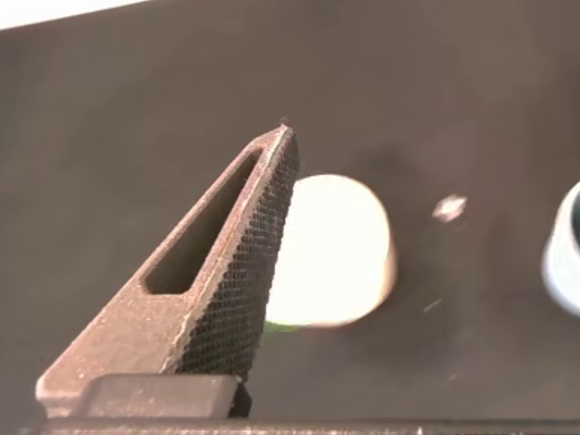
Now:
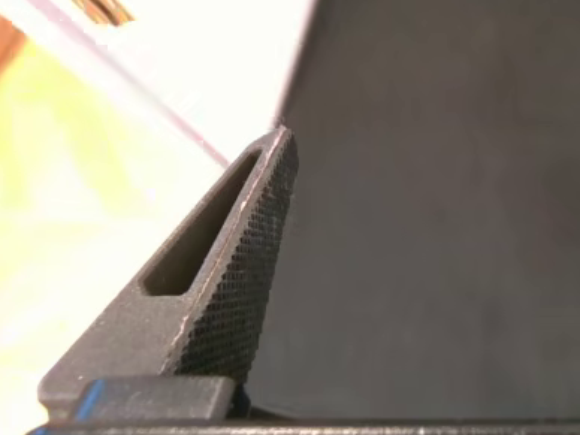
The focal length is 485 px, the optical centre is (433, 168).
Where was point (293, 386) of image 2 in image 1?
out of view
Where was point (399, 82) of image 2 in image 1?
[4, 319]
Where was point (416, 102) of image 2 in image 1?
[24, 344]
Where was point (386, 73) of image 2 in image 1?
out of view
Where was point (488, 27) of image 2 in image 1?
[115, 209]
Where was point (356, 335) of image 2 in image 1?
out of view
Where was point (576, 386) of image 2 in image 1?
out of view
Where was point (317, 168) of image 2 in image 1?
out of view
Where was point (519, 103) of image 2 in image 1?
hidden
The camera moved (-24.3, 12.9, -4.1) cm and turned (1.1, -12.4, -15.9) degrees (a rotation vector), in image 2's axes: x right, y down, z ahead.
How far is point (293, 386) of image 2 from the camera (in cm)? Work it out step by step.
Same point in image 1: out of view, so can't triangulate
Depth by eye ≈ 35.4 cm
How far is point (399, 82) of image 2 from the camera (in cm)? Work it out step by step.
Same point in image 1: (4, 319)
Lens distortion: small
Without the rotation = (4, 319) rotated by (-1.1, 12.4, 15.9) degrees = (140, 213)
Shift in x = 140 - 399 = -259 px
Pixels from centre = 140 - 433 = -293 px
Depth = (focal length * move right - pixels from centre * move ahead) / shift = (485 * (-24.3) - (-293) * (-4.1)) / (-259) = (-11785.5 - 1201.3) / (-259) = -12986.8 / (-259) = 50.1 cm
